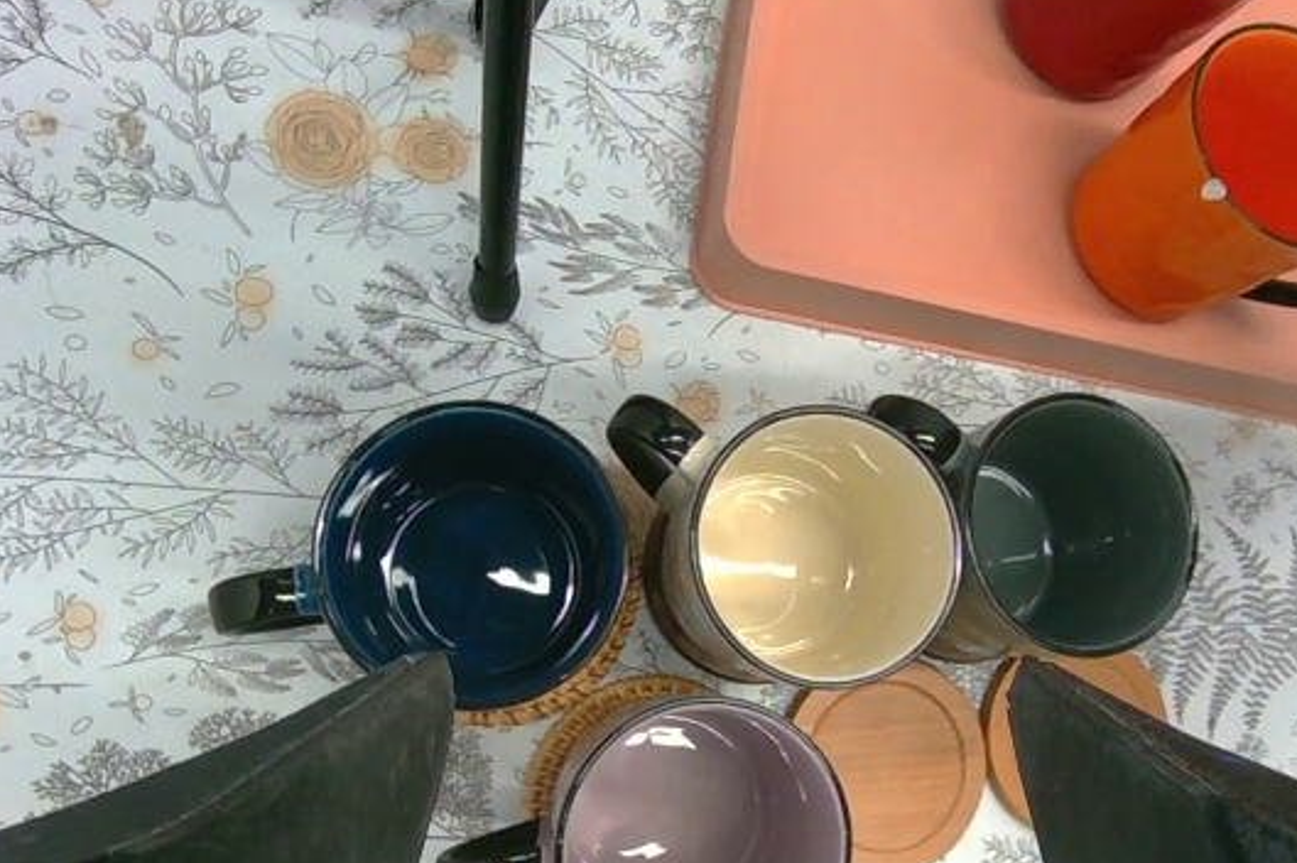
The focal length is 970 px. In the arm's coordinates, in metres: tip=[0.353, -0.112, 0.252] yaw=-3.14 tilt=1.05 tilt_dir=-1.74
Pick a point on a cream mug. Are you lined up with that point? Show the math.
Cream mug: pixel (805, 538)
Going straight down, the gripper lands at: (571, 695)
Offset right in the image: about 0.087 m
Offset up in the image: about 0.062 m
Image right, in the arm's axes = (cos(yaw), sin(yaw)) = (cos(-3.14), sin(-3.14)) = (-1.000, -0.002)
Image up, in the arm's axes = (-sin(yaw), cos(yaw)) = (0.002, -1.000)
Move = offset right * image right + offset up * image up = 0.087 * (-1.000, -0.002) + 0.062 * (0.002, -1.000) = (-0.087, -0.062) m
Target = tip + move = (0.353, -0.112) + (-0.087, -0.062) = (0.266, -0.174) m
Distance to move = sqrt((-0.087)^2 + (-0.062)^2) = 0.107 m
Lined up (within 0.02 m)? 0.107 >= 0.02, so no
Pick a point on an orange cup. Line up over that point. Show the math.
Orange cup: pixel (1254, 170)
Going straight down, the gripper lands at: (571, 695)
Offset right in the image: about 0.275 m
Offset up in the image: about 0.225 m
Image right, in the arm's axes = (cos(yaw), sin(yaw)) = (cos(-3.14), sin(-3.14)) = (-1.000, -0.002)
Image up, in the arm's axes = (-sin(yaw), cos(yaw)) = (0.002, -1.000)
Move = offset right * image right + offset up * image up = 0.275 * (-1.000, -0.002) + 0.225 * (0.002, -1.000) = (-0.275, -0.226) m
Target = tip + move = (0.353, -0.112) + (-0.275, -0.226) = (0.078, -0.338) m
Distance to move = sqrt((-0.275)^2 + (-0.226)^2) = 0.356 m
Lined up before the move (within 0.02 m)? 0.356 >= 0.02, so no
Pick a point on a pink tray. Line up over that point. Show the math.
Pink tray: pixel (893, 163)
Going straight down, the gripper lands at: (571, 695)
Offset right in the image: about 0.125 m
Offset up in the image: about 0.225 m
Image right, in the arm's axes = (cos(yaw), sin(yaw)) = (cos(-3.14), sin(-3.14)) = (-1.000, -0.002)
Image up, in the arm's axes = (-sin(yaw), cos(yaw)) = (0.002, -1.000)
Move = offset right * image right + offset up * image up = 0.125 * (-1.000, -0.002) + 0.225 * (0.002, -1.000) = (-0.125, -0.225) m
Target = tip + move = (0.353, -0.112) + (-0.125, -0.225) = (0.228, -0.337) m
Distance to move = sqrt((-0.125)^2 + (-0.225)^2) = 0.257 m
Lined up before the move (within 0.02 m)? 0.257 >= 0.02, so no
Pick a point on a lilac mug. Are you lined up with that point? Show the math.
Lilac mug: pixel (692, 844)
Going straight down, the gripper lands at: (571, 695)
Offset right in the image: about 0.046 m
Offset up in the image: about -0.055 m
Image right, in the arm's axes = (cos(yaw), sin(yaw)) = (cos(-3.14), sin(-3.14)) = (-1.000, -0.002)
Image up, in the arm's axes = (-sin(yaw), cos(yaw)) = (0.002, -1.000)
Move = offset right * image right + offset up * image up = 0.046 * (-1.000, -0.002) + (-0.055) * (0.002, -1.000) = (-0.046, 0.055) m
Target = tip + move = (0.353, -0.112) + (-0.046, 0.055) = (0.307, -0.057) m
Distance to move = sqrt((-0.046)^2 + 0.055^2) = 0.072 m
Lined up (within 0.02 m)? 0.072 >= 0.02, so no
